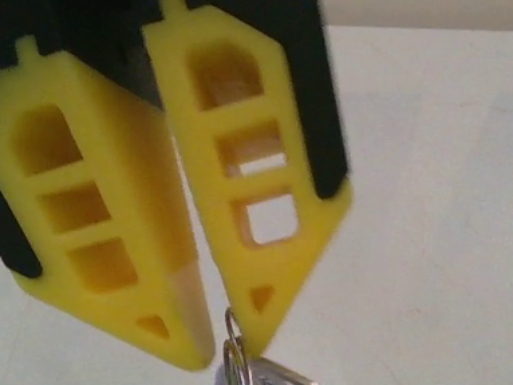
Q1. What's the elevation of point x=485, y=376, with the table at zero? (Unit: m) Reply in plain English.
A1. It's 0.000 meters up.

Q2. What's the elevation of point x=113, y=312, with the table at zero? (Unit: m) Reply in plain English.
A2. It's 0.163 meters up.

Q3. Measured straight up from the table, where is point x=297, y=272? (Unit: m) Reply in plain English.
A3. It's 0.172 meters up.

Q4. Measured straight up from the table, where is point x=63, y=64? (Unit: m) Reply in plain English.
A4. Its height is 0.202 meters.

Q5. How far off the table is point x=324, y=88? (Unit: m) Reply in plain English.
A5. Its height is 0.201 meters.

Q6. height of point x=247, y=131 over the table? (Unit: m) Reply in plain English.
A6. Its height is 0.194 meters.

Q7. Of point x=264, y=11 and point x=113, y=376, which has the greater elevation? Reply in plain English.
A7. It's point x=264, y=11.

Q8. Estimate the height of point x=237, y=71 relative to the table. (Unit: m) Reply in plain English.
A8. It's 0.200 meters up.

